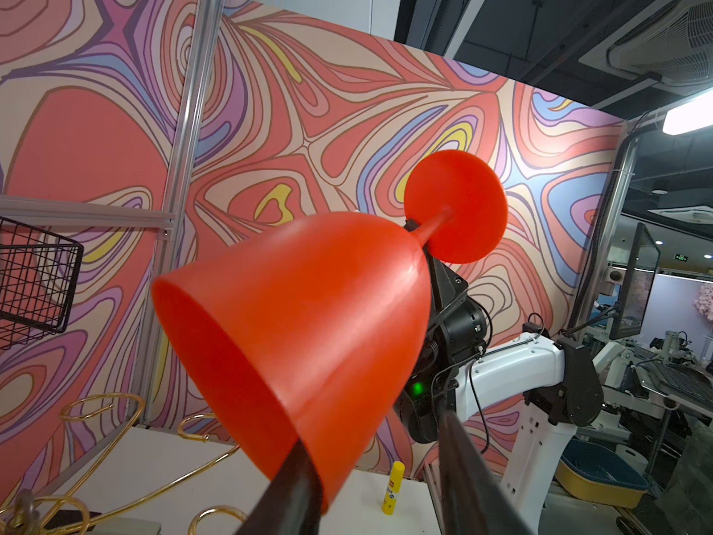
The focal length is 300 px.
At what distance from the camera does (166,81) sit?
63.3 centimetres

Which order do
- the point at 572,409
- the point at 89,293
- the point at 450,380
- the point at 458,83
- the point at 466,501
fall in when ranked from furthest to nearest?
1. the point at 458,83
2. the point at 89,293
3. the point at 572,409
4. the point at 450,380
5. the point at 466,501

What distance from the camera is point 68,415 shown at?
0.593 m

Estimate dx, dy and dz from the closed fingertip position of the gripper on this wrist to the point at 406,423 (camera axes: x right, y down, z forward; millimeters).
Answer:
(50, 111, 235)

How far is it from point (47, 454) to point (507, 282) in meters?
0.979

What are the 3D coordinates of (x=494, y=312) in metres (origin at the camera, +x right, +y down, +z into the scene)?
(0.360, 0.109, 0.751)

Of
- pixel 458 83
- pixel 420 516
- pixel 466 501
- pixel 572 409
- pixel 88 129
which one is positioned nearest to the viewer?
pixel 466 501

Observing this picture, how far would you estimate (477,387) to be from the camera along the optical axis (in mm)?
355

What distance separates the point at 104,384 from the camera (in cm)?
66.3

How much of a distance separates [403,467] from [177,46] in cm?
93.8

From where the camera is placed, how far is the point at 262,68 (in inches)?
27.14

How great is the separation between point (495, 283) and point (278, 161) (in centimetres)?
60.0

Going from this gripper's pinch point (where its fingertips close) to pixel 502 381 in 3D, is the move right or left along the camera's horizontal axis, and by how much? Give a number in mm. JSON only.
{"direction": "right", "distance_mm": 179}

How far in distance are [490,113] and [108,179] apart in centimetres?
78.9

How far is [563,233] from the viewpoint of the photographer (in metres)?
0.725

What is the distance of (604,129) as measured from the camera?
2.267 feet

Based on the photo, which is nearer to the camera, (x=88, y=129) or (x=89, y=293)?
(x=88, y=129)

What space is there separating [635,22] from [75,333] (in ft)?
9.521

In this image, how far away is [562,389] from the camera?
1.249 feet

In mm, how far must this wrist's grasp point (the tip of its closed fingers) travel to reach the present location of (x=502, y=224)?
137

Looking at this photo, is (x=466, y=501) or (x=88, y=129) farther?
(x=88, y=129)

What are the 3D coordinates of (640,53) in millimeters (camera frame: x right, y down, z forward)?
(1924, -1355, 1867)

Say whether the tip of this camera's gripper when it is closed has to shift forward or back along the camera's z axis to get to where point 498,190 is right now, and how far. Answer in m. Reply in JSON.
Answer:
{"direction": "forward", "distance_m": 0.077}

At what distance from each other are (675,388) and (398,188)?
682 millimetres

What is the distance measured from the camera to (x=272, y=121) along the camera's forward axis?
0.700 metres

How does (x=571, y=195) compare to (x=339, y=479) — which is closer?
(x=339, y=479)

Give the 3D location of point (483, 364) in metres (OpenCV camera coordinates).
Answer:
(0.161, 0.114, 0.368)
